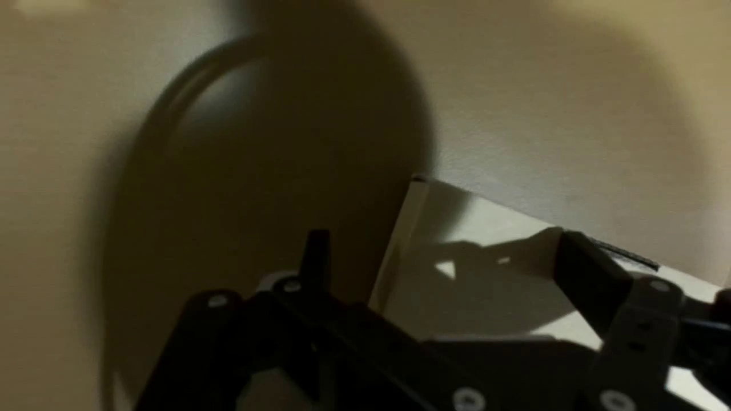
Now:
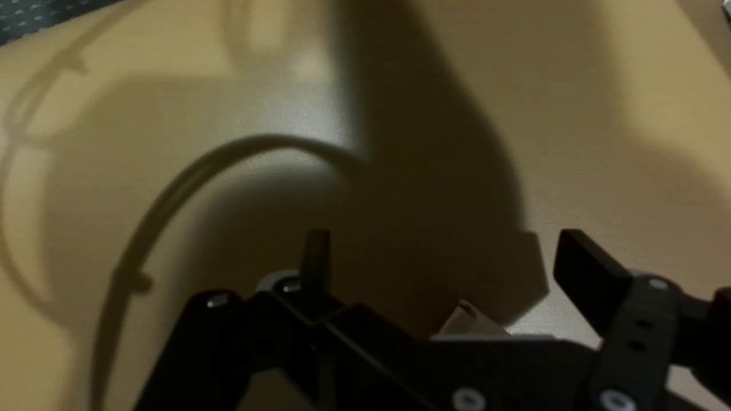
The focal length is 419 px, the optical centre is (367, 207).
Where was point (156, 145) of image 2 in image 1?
[66, 107]
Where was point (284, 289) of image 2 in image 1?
on the gripper
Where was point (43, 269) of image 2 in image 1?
out of view
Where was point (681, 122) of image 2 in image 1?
out of view
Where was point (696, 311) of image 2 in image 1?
on the gripper
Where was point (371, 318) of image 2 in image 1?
on the gripper
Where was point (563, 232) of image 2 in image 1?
on the gripper
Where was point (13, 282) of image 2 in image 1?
out of view
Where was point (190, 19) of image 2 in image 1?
out of view
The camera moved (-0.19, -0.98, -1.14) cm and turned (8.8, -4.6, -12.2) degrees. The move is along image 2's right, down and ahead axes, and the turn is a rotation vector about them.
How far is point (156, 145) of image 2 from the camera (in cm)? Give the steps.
In image 1: (66, 107)
Lens distortion: small
With the camera's turn undone = (66, 107) rotated by (-8.8, 4.6, 12.2) degrees = (142, 123)
Disparity in y = 123 - 145 = -22 px
Pixels from centre = 123 - 207 = -84 px
Depth = (focal length · move down - pixels from centre · move ahead) / disparity = (419 · (-0.98) - (-84) · (-1.14)) / (-22) = (-410.62 - 95.76) / (-22) = -506.38 / (-22) = 23.0 cm
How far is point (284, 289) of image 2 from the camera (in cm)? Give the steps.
In image 1: it moves with the camera, so can't triangulate
Depth by eye ≈ 11.4 cm
